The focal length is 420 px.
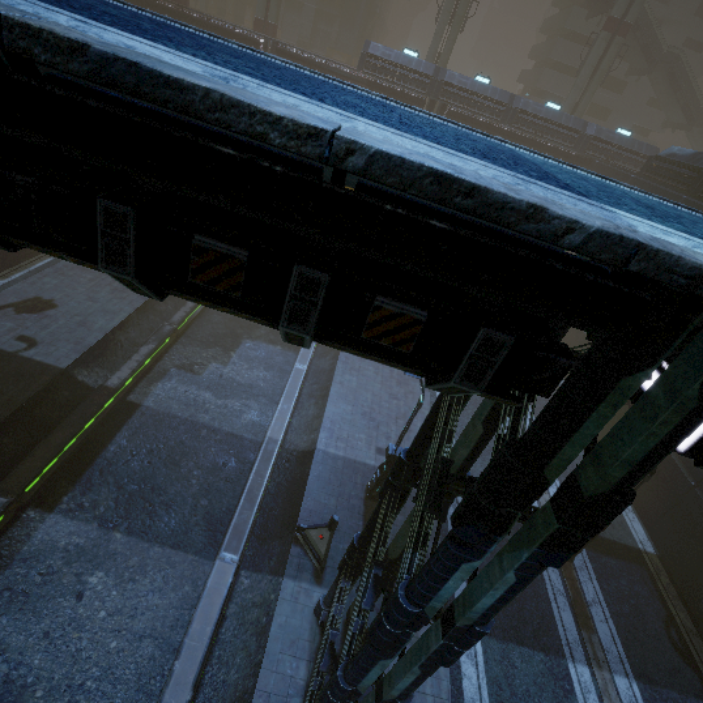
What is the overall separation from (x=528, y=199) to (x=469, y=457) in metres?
6.80

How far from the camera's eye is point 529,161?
152 inches

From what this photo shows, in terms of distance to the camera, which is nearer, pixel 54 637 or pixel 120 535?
pixel 54 637

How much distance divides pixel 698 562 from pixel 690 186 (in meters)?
18.5

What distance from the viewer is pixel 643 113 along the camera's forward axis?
50.3 meters

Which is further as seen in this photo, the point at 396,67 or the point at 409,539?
the point at 396,67

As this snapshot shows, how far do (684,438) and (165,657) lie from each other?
1259 cm

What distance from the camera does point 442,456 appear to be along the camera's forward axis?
246 inches

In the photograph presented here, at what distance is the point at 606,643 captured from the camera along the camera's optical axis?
13703 millimetres

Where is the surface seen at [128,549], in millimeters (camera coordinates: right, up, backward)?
(-6653, -5888, -12521)

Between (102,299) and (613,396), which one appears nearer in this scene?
(613,396)

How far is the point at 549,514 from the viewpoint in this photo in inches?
186

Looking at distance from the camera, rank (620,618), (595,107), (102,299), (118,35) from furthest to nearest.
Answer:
(595,107) > (102,299) > (620,618) > (118,35)

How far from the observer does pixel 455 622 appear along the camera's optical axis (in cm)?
595

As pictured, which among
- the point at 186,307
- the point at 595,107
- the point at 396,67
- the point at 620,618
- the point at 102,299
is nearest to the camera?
the point at 620,618

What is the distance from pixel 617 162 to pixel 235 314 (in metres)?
38.7

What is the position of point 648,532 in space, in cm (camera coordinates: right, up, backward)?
(1283, -779, -1842)

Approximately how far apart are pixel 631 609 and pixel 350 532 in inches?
408

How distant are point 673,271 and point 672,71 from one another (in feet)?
177

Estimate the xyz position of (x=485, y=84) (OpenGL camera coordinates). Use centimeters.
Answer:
(998, 1999, -3092)

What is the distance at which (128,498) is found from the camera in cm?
1371

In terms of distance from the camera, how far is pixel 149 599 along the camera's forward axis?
11.7 meters

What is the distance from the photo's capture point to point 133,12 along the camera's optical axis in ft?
14.0
